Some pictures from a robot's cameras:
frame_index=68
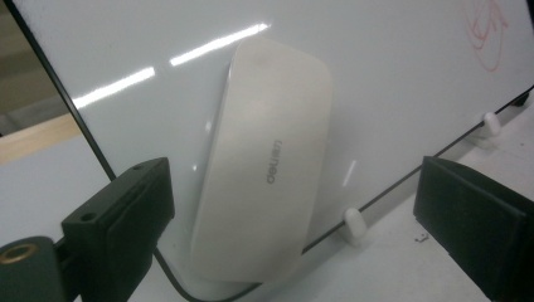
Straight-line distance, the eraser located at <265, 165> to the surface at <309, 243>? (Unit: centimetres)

That's roughly 7.7 centimeters.

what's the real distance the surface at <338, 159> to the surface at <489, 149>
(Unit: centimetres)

approx 17.8 centimeters

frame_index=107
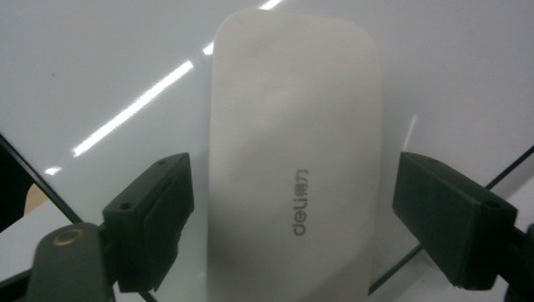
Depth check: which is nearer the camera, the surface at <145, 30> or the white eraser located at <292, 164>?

The closer one is the white eraser located at <292, 164>.

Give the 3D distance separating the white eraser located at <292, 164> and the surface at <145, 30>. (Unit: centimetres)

roughly 7.8 centimeters

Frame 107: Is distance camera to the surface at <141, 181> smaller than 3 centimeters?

no

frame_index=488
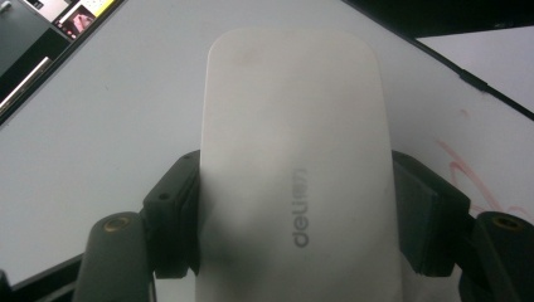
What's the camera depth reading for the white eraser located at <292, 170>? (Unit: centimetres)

8.0 centimeters.

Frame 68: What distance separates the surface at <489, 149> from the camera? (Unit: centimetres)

Its depth is about 26.0 centimeters.

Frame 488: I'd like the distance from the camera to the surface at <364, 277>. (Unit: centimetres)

Looks like 7.5 centimeters.

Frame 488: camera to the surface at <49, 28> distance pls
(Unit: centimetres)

It's 122.6 centimeters away.

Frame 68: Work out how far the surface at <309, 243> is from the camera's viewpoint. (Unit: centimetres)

18.5 centimeters or so.

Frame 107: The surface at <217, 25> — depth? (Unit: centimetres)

11.0 centimeters or so.

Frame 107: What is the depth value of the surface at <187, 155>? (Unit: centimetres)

10.5 centimeters.

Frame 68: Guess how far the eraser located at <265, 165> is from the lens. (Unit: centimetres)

Estimated at 14.1 centimeters.

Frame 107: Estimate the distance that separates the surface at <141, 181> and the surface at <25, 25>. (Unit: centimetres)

Roughly 8.0 centimeters in a straight line.

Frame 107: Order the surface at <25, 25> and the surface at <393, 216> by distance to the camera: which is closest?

The nearer one is the surface at <25, 25>.

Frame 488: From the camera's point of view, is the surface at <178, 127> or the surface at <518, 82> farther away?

It's the surface at <518, 82>.

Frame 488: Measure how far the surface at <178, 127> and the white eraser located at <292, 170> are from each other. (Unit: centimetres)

Looks like 6.4 centimeters.

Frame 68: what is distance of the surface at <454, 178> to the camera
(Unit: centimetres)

About 7.7 centimeters.

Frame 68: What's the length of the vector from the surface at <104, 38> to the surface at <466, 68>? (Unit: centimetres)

roughly 27.8 centimeters

